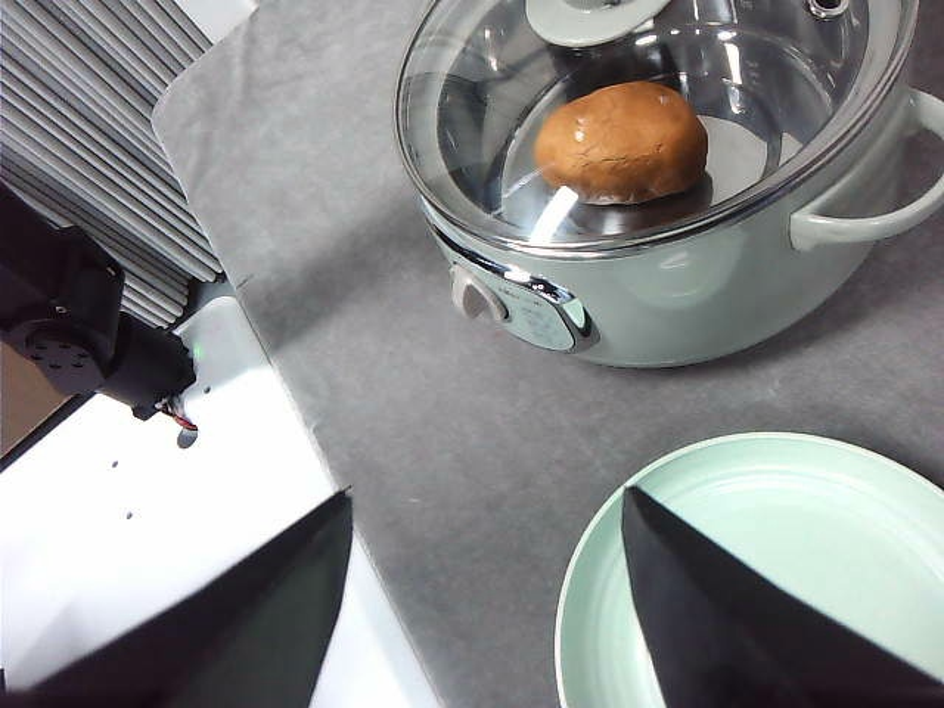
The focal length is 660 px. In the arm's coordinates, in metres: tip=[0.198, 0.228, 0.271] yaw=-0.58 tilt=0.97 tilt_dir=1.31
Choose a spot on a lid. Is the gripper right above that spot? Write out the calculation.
Lid: at (769, 61)
Going straight down, the gripper lands at: (692, 655)
Offset right in the picture ≈ 0.094 m
Offset up in the picture ≈ 0.290 m
Picture right, in the arm's axes = (cos(yaw), sin(yaw)) = (cos(-0.58), sin(-0.58)) = (0.836, -0.548)
Picture up, in the arm's axes = (-sin(yaw), cos(yaw)) = (0.548, 0.836)
Move = offset right × picture right + offset up × picture up = 0.094 × (0.836, -0.548) + 0.290 × (0.548, 0.836) = (0.238, 0.191) m
Goal = tip + move = (0.198, 0.228) + (0.238, 0.191) = (0.436, 0.419) m
Length of the move = √(0.238² + 0.191²) = 0.305 m
Lined up (within 0.02 m)? 0.305 ≥ 0.02, so no
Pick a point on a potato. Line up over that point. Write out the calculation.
Potato: at (620, 140)
Going straight down, the gripper lands at: (692, 655)
Offset right in the picture ≈ 0.013 m (measured parallel to the ground, though from here the point appears left of the landing spot)
Offset up in the picture ≈ 0.230 m
Picture right, in the arm's axes = (cos(yaw), sin(yaw)) = (cos(-0.58), sin(-0.58)) = (0.836, -0.548)
Picture up, in the arm's axes = (-sin(yaw), cos(yaw)) = (0.548, 0.836)
Move = offset right × picture right + offset up × picture up = 0.013 × (0.836, -0.548) + 0.230 × (0.548, 0.836) = (0.137, 0.185) m
Goal = tip + move = (0.198, 0.228) + (0.137, 0.185) = (0.335, 0.413) m
Length of the move = √(0.137² + 0.185²) = 0.230 m
Lined up before moving (within 0.02 m)? 0.230 ≥ 0.02, so no
